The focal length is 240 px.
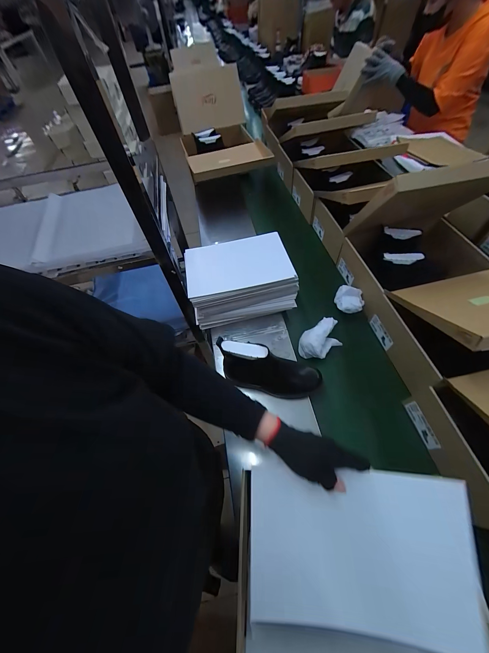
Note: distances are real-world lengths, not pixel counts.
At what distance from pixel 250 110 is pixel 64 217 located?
1.808m

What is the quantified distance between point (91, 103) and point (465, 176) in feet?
2.504

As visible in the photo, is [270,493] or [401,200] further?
[401,200]

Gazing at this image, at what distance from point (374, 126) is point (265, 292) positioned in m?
1.419

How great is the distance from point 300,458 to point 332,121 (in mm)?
1238

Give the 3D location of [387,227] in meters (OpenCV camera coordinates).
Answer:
(0.452, -0.313, 0.758)

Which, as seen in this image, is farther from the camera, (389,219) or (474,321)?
(389,219)

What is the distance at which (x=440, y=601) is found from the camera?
31.8 centimetres

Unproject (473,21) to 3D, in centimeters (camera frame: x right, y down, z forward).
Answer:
(99.3, -132.1, 103.7)

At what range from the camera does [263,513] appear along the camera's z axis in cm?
41.8

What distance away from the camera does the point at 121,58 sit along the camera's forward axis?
599 millimetres

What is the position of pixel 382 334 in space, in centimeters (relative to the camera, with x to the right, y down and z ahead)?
(40.2, 2.4, 69.7)

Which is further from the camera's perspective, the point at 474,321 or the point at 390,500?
the point at 474,321

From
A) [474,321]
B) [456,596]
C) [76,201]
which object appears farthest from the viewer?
[76,201]

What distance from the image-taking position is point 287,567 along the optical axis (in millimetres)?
370

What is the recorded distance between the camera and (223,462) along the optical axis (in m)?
0.467

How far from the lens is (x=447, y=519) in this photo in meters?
0.365

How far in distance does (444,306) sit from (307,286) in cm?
53.2

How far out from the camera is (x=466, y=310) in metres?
0.568

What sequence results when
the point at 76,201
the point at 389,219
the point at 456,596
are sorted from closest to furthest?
the point at 456,596, the point at 389,219, the point at 76,201

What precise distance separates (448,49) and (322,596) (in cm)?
200.2

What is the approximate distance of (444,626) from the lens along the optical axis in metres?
0.304

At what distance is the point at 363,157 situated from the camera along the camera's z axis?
87.2 cm
